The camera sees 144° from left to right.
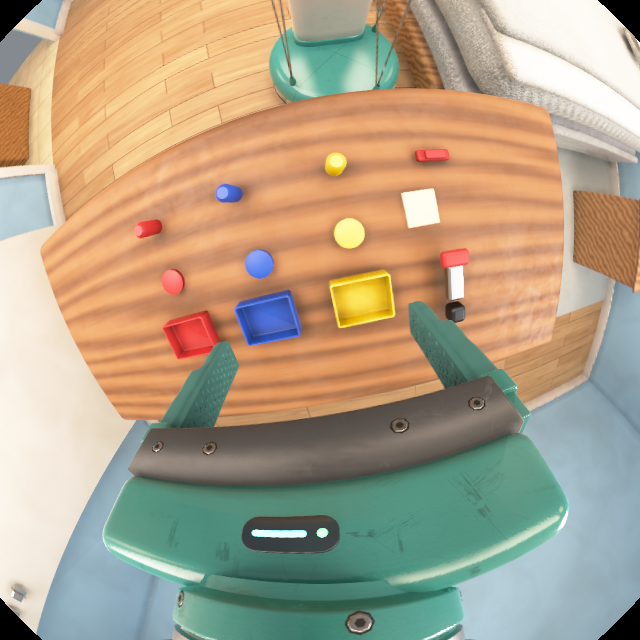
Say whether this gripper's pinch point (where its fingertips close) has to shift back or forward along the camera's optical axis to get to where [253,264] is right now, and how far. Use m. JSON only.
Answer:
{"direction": "forward", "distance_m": 0.216}

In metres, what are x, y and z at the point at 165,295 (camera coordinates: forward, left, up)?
(0.397, 0.275, 0.044)

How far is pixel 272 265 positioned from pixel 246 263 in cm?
4.0

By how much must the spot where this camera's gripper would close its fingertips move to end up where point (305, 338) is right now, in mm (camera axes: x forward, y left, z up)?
(280, 24, -21)

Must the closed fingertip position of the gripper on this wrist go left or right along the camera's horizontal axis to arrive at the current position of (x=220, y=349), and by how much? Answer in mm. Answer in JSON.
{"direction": "left", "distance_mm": 58}

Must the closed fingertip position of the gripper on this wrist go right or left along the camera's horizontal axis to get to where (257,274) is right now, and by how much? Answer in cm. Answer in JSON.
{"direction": "left", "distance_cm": 9.4}

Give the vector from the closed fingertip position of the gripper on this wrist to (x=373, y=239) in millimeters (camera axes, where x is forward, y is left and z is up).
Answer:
(210, -81, 130)

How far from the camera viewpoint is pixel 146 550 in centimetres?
3.0

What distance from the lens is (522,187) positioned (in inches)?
12.19

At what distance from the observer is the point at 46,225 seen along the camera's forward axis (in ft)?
2.80

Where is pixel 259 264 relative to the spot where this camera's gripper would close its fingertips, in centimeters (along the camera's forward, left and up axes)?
(21.6, 8.9, 9.3)

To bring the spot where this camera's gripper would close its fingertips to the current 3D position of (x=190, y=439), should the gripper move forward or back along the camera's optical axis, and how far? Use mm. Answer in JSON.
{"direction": "back", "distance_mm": 89}

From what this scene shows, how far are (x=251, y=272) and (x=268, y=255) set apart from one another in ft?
0.12

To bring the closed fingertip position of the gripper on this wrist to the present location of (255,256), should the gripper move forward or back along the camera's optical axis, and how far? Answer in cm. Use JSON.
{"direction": "forward", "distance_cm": 21.0}

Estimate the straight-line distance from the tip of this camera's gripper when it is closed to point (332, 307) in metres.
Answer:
0.26

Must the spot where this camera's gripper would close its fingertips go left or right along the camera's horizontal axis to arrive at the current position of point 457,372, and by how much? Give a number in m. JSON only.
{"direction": "right", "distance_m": 0.053}

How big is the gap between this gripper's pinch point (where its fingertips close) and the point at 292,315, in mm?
263

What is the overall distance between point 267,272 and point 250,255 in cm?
3.7

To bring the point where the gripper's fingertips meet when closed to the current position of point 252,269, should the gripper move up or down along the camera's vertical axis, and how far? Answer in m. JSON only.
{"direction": "up", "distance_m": 0.086}

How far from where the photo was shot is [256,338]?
1.376ft
